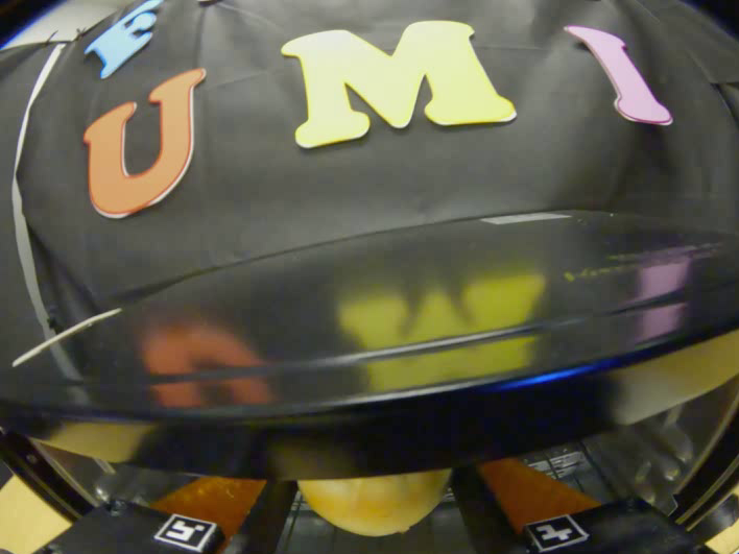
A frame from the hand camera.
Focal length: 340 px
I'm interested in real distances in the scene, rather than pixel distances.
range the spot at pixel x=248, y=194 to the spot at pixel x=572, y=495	20.1 in.
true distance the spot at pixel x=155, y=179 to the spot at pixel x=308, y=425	22.9 in.
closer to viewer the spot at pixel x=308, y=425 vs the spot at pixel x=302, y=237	The spot at pixel x=308, y=425.
